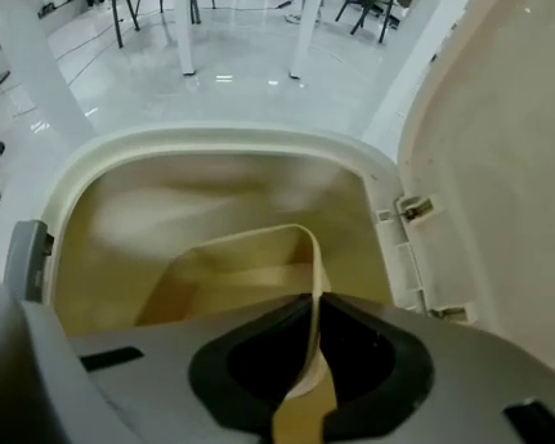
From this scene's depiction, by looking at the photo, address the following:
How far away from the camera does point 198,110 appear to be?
673 mm

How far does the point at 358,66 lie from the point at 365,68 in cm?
4.7

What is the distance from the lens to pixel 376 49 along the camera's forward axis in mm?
1163

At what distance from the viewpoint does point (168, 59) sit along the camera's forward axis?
796 mm

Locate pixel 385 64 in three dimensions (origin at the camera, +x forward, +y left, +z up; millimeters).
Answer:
(178, -134, 205)

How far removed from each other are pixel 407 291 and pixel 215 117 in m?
0.775

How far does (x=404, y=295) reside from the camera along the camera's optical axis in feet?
0.325

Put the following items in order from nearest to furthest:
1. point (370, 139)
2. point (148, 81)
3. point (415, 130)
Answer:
point (415, 130)
point (370, 139)
point (148, 81)

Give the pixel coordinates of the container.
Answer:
(237,273)

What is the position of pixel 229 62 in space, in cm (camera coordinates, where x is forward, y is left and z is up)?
(80.9, 28.1, 79.9)

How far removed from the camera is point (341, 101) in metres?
0.770

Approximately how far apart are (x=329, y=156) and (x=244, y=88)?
83.5cm

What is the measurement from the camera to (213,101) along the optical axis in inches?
27.39

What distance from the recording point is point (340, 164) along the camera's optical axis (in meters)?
0.129

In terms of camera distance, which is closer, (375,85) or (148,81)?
(375,85)

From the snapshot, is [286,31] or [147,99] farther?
[286,31]

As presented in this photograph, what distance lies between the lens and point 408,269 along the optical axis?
101 mm

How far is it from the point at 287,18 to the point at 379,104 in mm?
1809

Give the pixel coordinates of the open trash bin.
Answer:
[210, 148]
